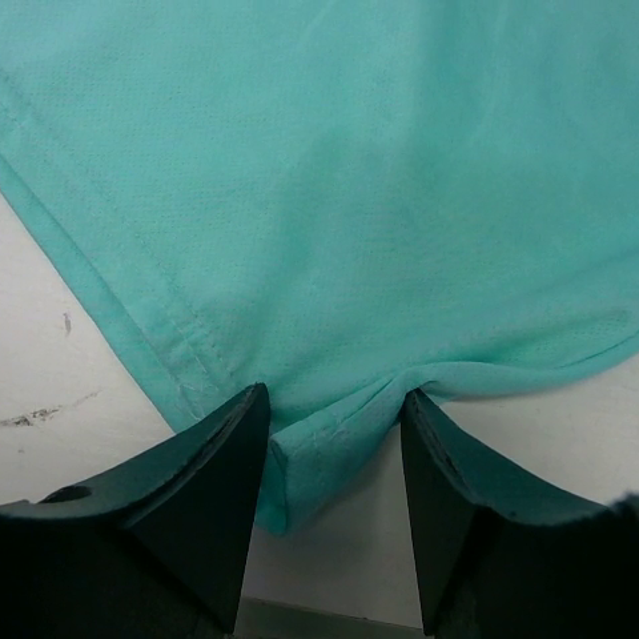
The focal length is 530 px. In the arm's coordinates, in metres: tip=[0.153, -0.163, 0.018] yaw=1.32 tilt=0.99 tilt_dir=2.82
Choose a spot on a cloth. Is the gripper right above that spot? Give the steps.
Cloth: pixel (354, 203)
Where the gripper would land: (332, 385)
Offset right in the image: about 0.005 m
Offset up in the image: about 0.054 m
Image right, in the arm's axes = (cos(yaw), sin(yaw)) = (cos(1.32), sin(1.32)) = (0.248, 0.969)
Image up, in the arm's axes = (-sin(yaw), cos(yaw)) = (-0.969, 0.248)
Move = offset right * image right + offset up * image up = 0.005 * (0.248, 0.969) + 0.054 * (-0.969, 0.248) = (-0.051, 0.018) m
New position = tip + move = (0.153, -0.163) + (-0.051, 0.018) = (0.102, -0.145) m
Distance to move = sqrt((-0.051)^2 + 0.018^2) = 0.054 m
Lined up (within 0.02 m)? 0.054 >= 0.02, so no
